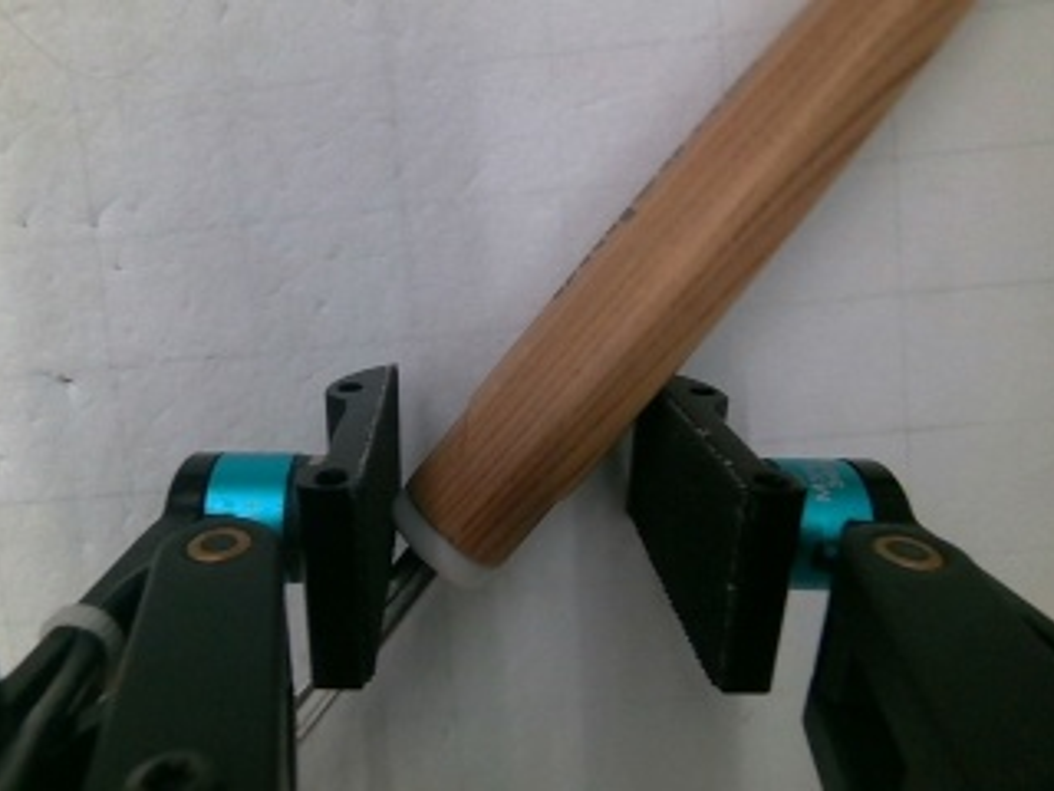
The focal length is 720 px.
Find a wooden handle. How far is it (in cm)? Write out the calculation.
Position in the image: (597, 354)
Edges: (623, 215), (729, 304)
Span in pixels = √((729 − 623)² + (304 − 215)²) = 138 px
True span ≈ 1.7 cm
Depth = focal length × true span ÷ span in pixels = 720 × 1.7 ÷ 138 = 8.9 cm
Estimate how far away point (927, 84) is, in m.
0.10
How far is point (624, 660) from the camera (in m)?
0.11
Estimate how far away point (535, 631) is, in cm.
10.8
